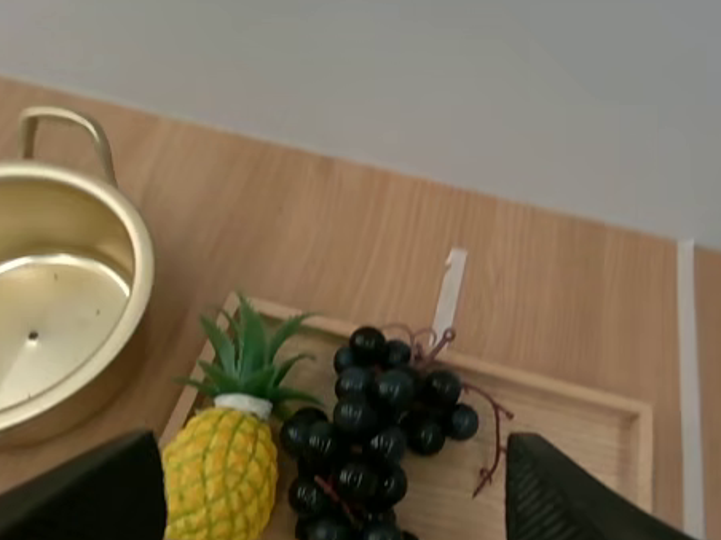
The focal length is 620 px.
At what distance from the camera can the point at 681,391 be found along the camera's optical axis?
0.378 meters

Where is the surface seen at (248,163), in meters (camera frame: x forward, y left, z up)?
(0.469, 0.083, 0.079)

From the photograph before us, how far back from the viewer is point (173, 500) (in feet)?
0.901

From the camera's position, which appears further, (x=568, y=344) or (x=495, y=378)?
(x=568, y=344)

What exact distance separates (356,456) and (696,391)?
23.3 centimetres

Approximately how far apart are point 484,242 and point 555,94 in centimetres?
11.3

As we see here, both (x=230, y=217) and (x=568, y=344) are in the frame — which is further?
(x=230, y=217)

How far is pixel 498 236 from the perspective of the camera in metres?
0.441

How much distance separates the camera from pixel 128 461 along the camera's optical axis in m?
0.105

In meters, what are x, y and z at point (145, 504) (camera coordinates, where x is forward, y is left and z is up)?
(0.110, 0.038, -0.041)

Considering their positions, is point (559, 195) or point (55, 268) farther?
point (559, 195)

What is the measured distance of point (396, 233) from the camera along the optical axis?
43.9cm

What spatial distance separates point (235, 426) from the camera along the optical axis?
297mm

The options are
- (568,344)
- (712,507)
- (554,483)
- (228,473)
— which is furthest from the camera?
(568,344)

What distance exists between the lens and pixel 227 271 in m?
0.416

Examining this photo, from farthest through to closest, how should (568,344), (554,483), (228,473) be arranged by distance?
(568,344) > (228,473) > (554,483)

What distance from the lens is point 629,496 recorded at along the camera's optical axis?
32.6 cm

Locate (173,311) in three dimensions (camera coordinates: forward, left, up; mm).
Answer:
(398, 118, -26)

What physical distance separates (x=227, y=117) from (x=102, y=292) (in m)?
0.163

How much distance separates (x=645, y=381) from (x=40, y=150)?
1.484ft

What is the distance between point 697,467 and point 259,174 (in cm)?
35.2

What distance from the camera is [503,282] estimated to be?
1.375 feet
